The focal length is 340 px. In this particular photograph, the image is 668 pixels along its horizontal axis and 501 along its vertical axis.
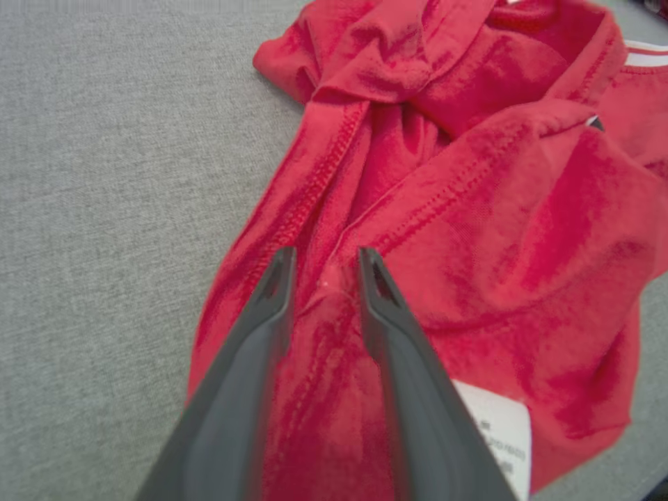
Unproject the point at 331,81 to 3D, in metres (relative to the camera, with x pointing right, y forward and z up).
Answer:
(-0.001, 0.120, 0.061)

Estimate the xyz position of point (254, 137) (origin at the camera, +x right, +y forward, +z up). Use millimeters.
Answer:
(-36, 150, 52)

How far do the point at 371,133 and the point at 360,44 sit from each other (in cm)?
3.4

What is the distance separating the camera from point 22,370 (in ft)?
0.31

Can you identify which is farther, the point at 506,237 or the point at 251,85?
the point at 251,85

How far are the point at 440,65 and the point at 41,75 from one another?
18.3 centimetres

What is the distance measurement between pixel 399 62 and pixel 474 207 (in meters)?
0.07

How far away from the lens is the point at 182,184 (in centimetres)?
13.2

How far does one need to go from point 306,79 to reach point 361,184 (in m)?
0.06

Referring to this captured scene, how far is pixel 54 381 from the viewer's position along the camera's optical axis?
9.6 centimetres

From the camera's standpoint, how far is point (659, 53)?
22.9cm

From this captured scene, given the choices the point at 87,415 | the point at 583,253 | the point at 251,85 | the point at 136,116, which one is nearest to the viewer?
the point at 87,415

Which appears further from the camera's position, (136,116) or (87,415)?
(136,116)

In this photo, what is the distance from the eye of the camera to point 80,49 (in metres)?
0.16

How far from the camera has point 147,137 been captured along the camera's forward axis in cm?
13.8

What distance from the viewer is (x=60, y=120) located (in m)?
0.13

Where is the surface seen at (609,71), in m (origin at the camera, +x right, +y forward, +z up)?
(0.111, 0.134, 0.072)

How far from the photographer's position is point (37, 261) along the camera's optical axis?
4.24 inches

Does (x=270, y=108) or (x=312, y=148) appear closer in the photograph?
(x=312, y=148)

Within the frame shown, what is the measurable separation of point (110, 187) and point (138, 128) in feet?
0.11

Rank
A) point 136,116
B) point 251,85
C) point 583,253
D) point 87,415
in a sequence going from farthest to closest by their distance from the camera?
point 251,85 > point 136,116 > point 583,253 > point 87,415

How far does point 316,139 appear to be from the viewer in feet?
0.38

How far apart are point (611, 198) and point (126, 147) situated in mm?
184
